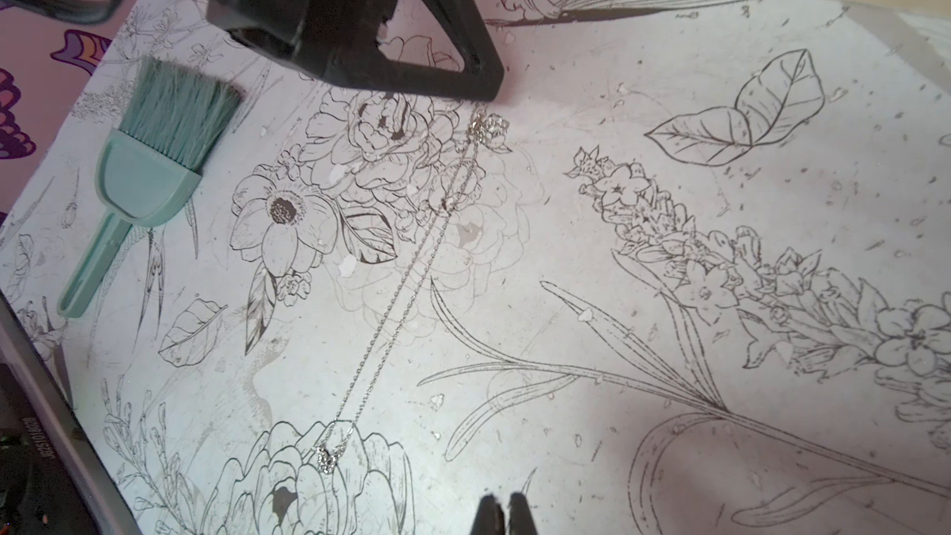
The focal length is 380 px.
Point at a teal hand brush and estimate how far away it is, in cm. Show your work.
Position in the image: (145, 163)
Edge pixels: (78, 316), (196, 72)
Span in pixels = √((196 - 78)² + (316 - 72)²) = 271 px
Real span ≈ 18.9 cm
Depth = focal length × real span / span in pixels = 380 × 18.9 / 271 = 26.5 cm
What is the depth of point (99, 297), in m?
0.279
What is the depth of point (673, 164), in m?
0.161
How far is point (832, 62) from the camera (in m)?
0.149
